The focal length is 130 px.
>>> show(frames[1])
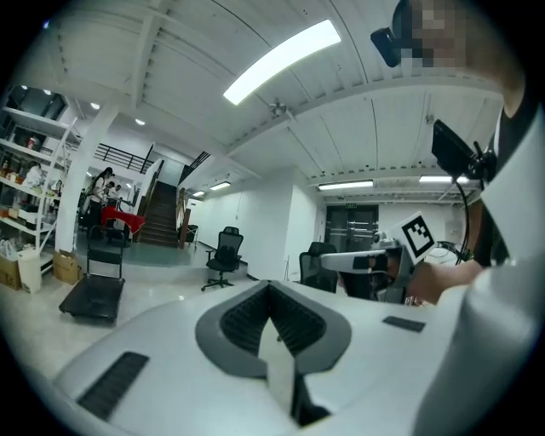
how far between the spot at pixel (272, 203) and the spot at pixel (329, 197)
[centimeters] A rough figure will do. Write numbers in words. Two hundred fifty-eight centimetres.
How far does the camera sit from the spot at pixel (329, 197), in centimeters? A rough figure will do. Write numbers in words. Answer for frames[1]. Four hundred fifty-one centimetres.
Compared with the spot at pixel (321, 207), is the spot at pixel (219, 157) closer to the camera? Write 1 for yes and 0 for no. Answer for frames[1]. 1
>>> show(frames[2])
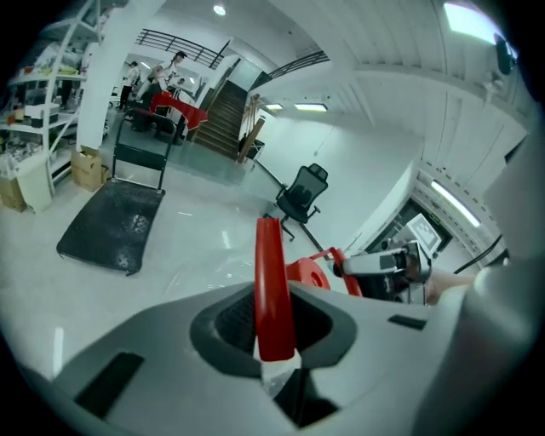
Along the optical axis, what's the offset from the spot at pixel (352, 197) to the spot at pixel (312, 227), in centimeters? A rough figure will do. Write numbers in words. Fifty-seven centimetres.
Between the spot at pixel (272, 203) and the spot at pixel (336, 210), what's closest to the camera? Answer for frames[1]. The spot at pixel (272, 203).
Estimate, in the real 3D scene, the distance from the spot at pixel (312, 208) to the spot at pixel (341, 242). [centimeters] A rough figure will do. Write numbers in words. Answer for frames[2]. Ninety-seven centimetres.
